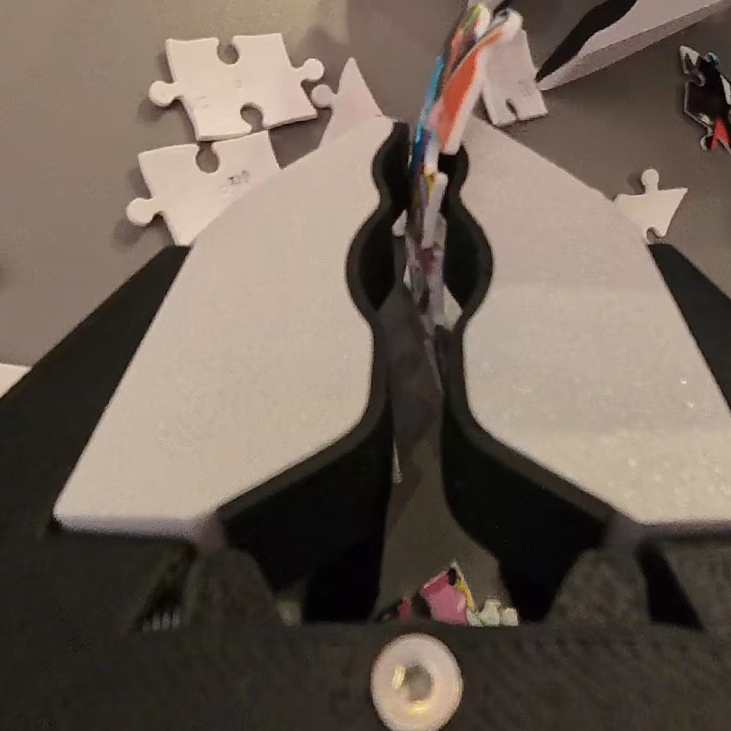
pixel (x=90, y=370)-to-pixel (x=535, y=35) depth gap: 12.4 centimeters
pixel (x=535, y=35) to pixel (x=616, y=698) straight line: 19.9 centimeters
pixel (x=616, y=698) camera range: 5.4 centimeters
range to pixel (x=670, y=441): 7.1 centimeters
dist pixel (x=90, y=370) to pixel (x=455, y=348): 3.9 centimeters
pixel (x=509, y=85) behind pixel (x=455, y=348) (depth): 11.7 centimeters
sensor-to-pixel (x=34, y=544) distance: 7.0 centimeters
